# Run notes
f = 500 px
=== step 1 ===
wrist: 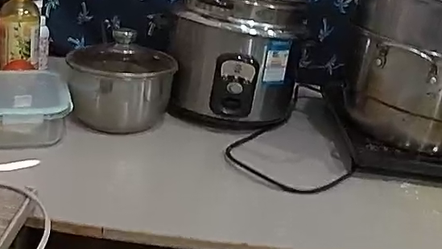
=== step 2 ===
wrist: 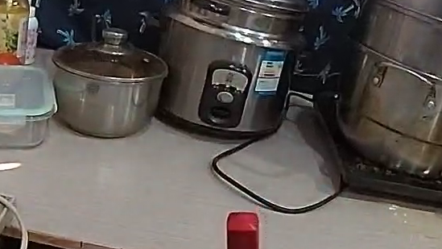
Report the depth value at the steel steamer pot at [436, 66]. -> ~68.7 cm
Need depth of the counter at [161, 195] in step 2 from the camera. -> ~65.3 cm
